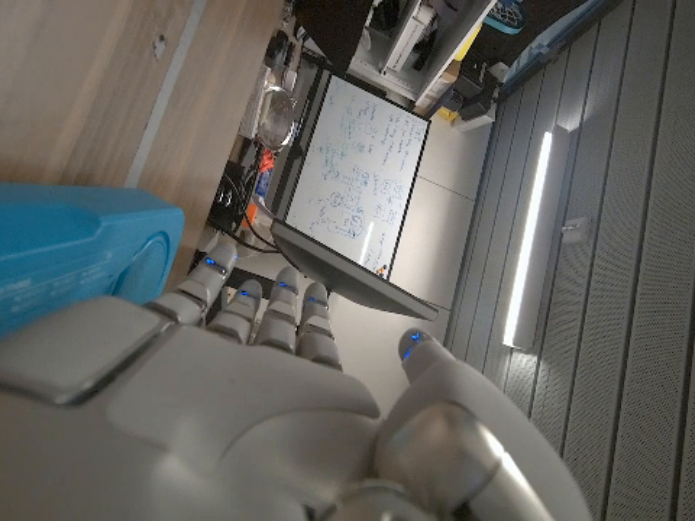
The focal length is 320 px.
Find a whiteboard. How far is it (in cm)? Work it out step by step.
Location: (351, 196)
Edge pixels: (306, 159), (409, 192)
Apparent size = sqrt((409 - 306)^2 + (192 - 159)^2) = 108 px
True size: about 71.5 cm
Depth = focal length * true size / apparent size = 320 * 71.5 / 108 = 211.9 cm
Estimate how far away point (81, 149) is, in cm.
18.6
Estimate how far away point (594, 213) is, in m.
1.574
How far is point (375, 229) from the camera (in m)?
2.108
